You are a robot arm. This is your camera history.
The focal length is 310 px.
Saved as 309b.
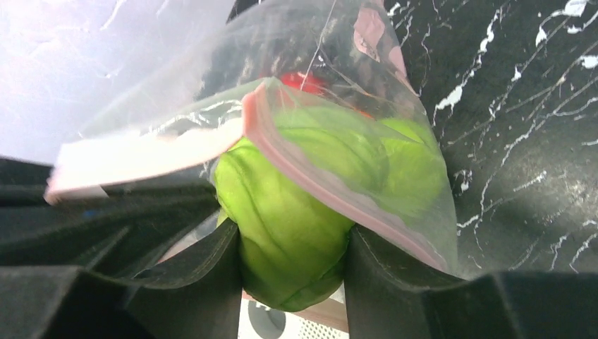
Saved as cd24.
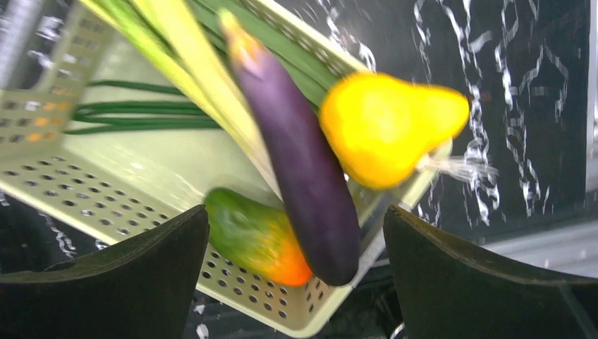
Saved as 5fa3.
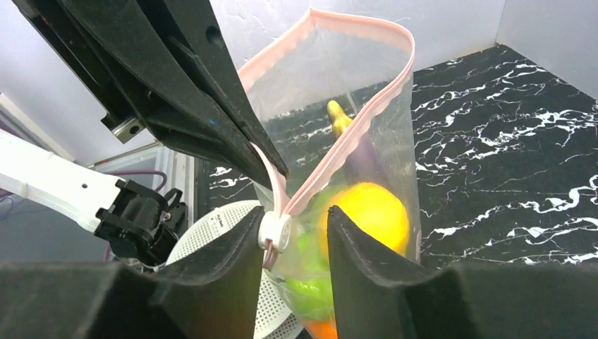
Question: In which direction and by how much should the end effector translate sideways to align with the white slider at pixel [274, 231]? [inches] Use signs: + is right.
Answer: -0.3

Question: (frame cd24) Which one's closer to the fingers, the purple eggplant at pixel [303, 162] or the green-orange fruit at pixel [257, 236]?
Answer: purple eggplant

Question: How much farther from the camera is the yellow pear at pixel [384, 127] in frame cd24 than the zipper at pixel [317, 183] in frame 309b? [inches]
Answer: 2.5

